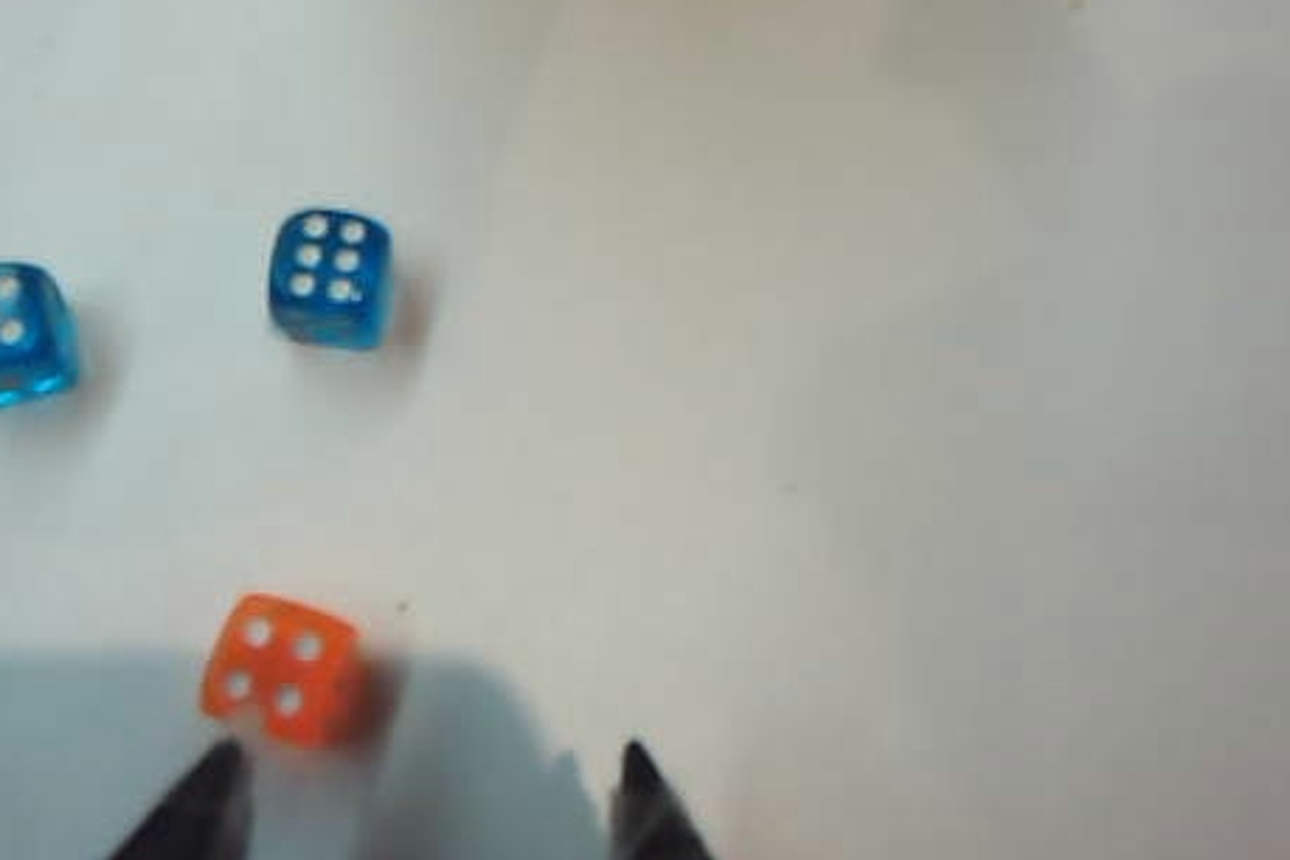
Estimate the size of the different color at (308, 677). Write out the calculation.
Real size ~ 1.6 cm
Edge pixels: (215, 644), (363, 697)
Apparent size = sqrt((363 - 215)**2 + (697 - 644)**2) = 157 px
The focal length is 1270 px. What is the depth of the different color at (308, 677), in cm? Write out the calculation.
Distance from the camera = focal length * real size / apparent size = 1270 * 1.6 / 157 = 12.9 cm
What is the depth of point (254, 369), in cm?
14.1
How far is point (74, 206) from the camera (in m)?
0.147
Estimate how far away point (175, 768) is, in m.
0.126
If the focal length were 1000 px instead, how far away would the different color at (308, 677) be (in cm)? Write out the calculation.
Distance from the camera = focal length * real size / apparent size = 1000 * 1.6 / 157 = 10.2 cm
